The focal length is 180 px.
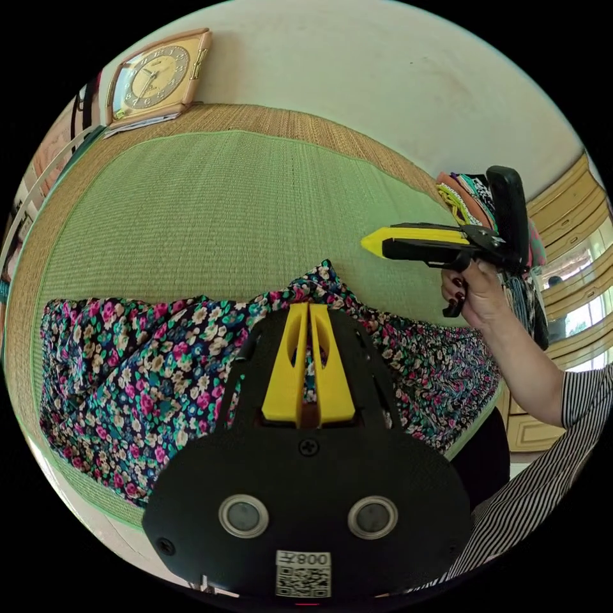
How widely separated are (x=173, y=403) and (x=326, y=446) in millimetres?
222

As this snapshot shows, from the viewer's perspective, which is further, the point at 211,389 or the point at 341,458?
the point at 211,389

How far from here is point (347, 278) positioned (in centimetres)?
30.9

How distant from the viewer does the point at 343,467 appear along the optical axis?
0.04 meters

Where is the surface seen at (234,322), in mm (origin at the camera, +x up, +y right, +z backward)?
(-10, -87, -195)

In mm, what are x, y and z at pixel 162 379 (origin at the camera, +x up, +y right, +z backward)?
(-77, -171, -156)

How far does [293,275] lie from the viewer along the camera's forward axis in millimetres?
277

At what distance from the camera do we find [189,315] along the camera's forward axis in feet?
0.60

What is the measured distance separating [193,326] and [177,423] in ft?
0.42

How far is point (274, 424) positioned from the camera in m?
0.06

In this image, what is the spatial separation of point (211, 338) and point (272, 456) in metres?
0.18

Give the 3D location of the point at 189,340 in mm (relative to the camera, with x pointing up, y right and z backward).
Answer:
(-31, -140, -179)

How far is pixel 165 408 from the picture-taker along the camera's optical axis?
0.518 ft

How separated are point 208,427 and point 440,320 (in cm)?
48.7

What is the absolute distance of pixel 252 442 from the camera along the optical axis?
4.8 cm

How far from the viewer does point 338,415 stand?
0.06 m

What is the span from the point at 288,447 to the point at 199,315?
190mm

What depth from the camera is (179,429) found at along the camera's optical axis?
0.520 feet

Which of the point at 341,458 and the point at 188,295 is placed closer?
the point at 341,458

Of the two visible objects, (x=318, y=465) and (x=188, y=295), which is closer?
(x=318, y=465)

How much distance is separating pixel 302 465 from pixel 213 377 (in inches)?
7.47
